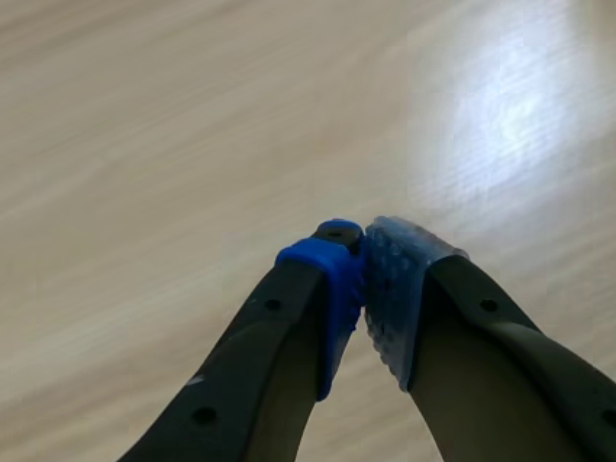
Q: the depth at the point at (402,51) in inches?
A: 9.7 inches
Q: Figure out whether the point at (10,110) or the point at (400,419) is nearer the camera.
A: The point at (400,419)
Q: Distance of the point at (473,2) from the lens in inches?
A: 9.9 inches
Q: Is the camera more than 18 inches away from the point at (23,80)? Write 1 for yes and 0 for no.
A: 0
